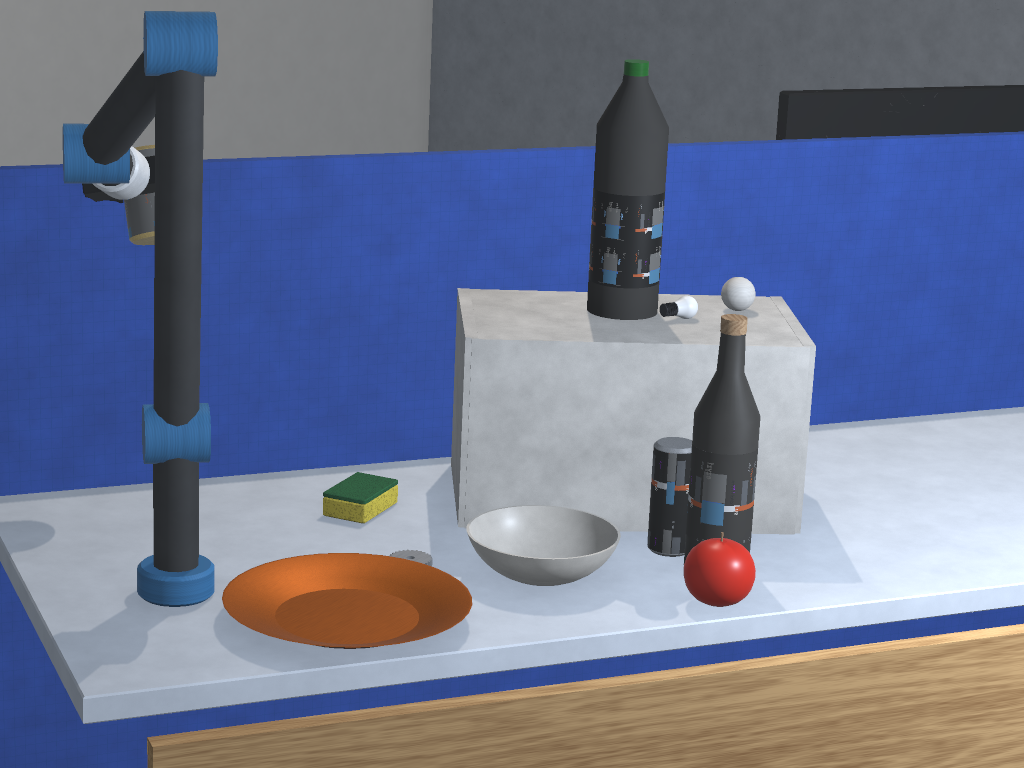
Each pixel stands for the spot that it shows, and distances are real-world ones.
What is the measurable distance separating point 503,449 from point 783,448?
338 mm

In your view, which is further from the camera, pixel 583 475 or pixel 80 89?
pixel 80 89

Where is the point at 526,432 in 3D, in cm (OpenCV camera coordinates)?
(1.7, 5.8, 271.6)

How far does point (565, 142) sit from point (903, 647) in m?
4.42

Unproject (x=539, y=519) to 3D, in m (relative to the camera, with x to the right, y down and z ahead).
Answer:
(0.032, 0.159, 2.679)

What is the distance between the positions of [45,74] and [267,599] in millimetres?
3573

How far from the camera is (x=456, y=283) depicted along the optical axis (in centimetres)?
305.1

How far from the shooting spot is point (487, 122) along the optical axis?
669.3 centimetres

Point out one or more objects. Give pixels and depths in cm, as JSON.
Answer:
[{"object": "bottle", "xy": [724, 447], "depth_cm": 257.8}, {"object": "sponge", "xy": [360, 497], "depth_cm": 274.4}]

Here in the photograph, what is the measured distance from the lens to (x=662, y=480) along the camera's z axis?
265.7 centimetres

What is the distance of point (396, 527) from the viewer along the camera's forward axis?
2.74 meters

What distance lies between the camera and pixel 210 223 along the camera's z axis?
9.504 ft

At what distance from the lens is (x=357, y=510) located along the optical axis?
8.997 ft

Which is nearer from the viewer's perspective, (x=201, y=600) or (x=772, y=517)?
(x=201, y=600)

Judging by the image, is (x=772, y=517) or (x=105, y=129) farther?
(x=772, y=517)

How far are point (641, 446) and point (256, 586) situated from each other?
515mm

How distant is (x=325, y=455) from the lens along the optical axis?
10.004 ft

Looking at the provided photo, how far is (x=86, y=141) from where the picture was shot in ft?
7.97
